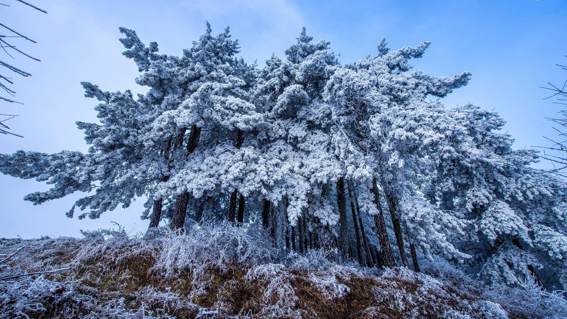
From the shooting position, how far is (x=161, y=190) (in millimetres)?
7527

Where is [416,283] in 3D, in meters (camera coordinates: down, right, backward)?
(3.11, 3.34, -5.30)

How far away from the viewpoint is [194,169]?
818 centimetres

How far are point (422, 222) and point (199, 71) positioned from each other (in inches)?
442

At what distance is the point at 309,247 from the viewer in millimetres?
15648

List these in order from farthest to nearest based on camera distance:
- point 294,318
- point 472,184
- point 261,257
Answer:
point 472,184
point 261,257
point 294,318

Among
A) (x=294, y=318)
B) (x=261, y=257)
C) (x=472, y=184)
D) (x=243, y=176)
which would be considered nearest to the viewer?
(x=294, y=318)

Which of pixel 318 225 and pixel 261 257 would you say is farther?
pixel 318 225

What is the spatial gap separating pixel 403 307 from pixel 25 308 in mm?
5841

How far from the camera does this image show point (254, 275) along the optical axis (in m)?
4.43

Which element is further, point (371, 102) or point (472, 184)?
point (472, 184)

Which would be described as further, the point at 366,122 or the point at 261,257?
the point at 366,122

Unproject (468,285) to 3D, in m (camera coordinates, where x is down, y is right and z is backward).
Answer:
(4.42, 6.53, -7.45)

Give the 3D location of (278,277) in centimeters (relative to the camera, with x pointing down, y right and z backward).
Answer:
(242, -10, -434)

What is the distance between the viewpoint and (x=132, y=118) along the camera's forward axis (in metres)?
8.72

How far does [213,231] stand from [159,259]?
123cm

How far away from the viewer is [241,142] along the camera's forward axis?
36.7ft

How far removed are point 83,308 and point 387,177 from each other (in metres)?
9.15

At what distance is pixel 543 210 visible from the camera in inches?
410

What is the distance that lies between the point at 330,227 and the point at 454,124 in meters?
5.55

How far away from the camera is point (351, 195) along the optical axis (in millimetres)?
12812

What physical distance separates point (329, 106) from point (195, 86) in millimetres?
6128

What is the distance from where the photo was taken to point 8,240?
551 cm
